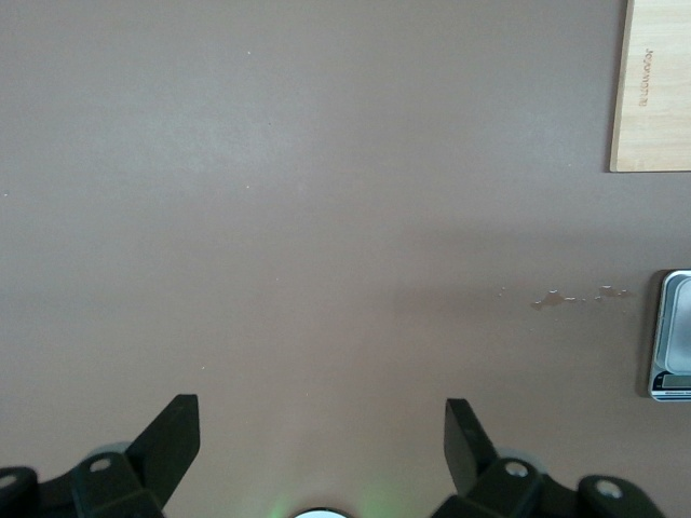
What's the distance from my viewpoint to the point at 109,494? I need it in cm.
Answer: Maybe 10 cm.
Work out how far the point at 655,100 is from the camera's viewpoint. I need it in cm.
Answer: I'd say 55 cm.
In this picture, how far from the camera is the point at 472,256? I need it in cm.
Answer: Maybe 61 cm.
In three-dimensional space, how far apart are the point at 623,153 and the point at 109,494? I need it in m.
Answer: ~0.67 m
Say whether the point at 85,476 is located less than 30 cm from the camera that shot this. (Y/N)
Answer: Y.
